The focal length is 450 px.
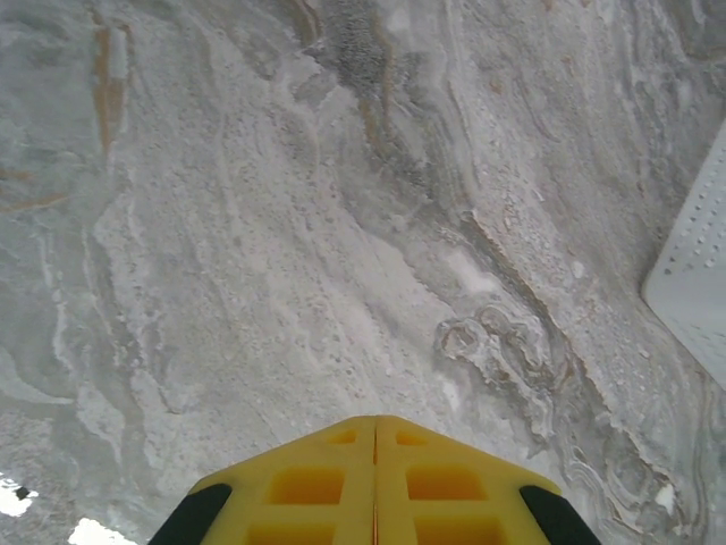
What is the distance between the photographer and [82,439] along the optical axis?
0.544 ft

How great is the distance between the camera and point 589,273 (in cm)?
27.8

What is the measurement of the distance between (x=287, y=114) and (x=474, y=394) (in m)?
0.171

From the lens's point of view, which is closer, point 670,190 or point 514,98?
point 514,98

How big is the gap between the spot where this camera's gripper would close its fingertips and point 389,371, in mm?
127

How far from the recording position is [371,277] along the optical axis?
0.216 meters

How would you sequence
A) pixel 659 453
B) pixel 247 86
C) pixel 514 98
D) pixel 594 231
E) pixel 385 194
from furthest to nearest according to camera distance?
pixel 659 453 → pixel 594 231 → pixel 514 98 → pixel 385 194 → pixel 247 86

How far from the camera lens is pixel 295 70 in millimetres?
202

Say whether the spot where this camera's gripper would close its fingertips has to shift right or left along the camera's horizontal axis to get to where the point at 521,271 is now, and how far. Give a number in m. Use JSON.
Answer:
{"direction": "right", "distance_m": 0.086}

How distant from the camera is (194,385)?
0.182 meters

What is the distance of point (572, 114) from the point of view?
27.5 cm

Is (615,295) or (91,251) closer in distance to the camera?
(91,251)

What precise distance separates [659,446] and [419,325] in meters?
0.213

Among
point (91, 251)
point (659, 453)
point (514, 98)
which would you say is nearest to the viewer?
point (91, 251)

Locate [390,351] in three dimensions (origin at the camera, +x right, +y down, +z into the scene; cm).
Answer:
(1.1, 3.9, 22.0)

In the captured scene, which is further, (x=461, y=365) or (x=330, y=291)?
(x=461, y=365)

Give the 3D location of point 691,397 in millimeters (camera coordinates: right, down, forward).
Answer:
(234, 91, 320)

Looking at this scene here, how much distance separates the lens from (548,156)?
266 millimetres

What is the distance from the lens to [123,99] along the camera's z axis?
173mm

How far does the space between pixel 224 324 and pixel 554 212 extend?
0.650 feet

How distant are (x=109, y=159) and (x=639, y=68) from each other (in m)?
0.329

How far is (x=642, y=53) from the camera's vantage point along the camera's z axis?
30.4 cm

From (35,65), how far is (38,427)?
0.133 m

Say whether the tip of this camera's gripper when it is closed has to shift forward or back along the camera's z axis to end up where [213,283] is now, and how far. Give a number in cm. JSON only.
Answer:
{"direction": "forward", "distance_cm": 9.3}

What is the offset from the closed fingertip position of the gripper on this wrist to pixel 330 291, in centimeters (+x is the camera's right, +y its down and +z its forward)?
(-1.9, -2.7, 11.5)

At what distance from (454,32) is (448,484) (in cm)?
23.7

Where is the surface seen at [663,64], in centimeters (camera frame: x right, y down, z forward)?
(20.9, -14.8, 31.2)
